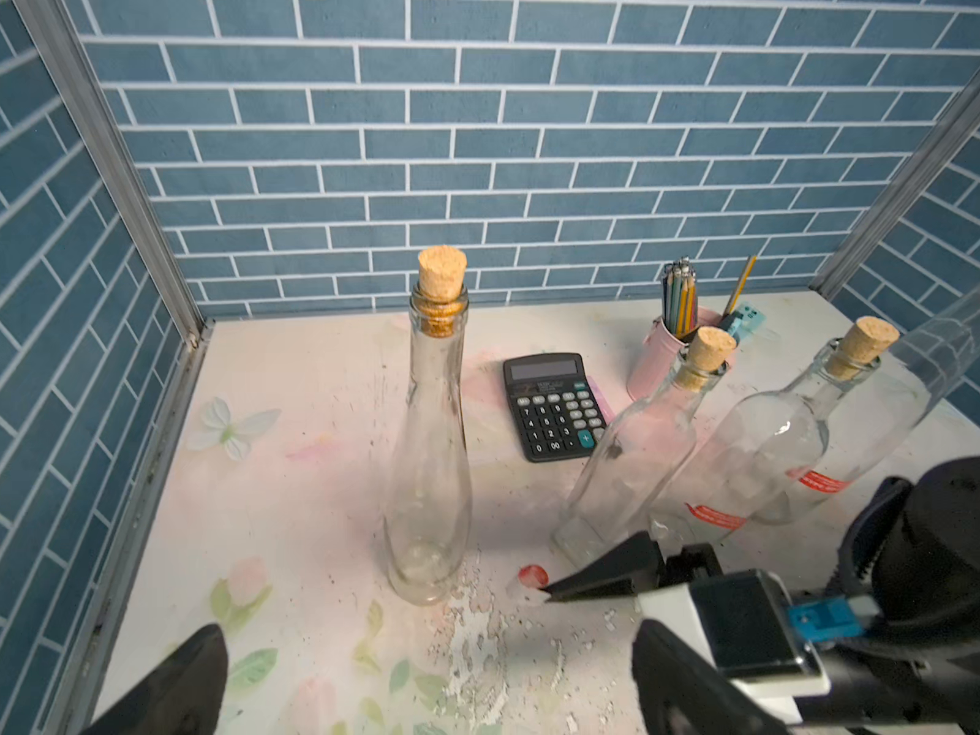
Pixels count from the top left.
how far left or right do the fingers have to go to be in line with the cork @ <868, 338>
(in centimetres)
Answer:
Right 28.0 cm
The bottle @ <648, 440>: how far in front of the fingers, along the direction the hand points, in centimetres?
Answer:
19.7 cm
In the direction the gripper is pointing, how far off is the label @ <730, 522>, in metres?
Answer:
0.229 m
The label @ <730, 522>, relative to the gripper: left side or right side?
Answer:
Right
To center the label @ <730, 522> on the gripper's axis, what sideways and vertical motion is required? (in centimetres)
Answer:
Right 28.2 cm, then down 18.5 cm
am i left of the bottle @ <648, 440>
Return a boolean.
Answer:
True
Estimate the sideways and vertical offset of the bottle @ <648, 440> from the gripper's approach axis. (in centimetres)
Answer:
Right 16.4 cm, then down 8.0 cm
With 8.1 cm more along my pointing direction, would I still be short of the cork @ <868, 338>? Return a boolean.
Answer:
True
